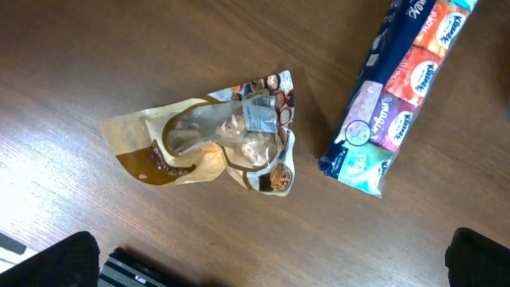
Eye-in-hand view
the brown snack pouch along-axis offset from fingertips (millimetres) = 252
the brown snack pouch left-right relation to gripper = left
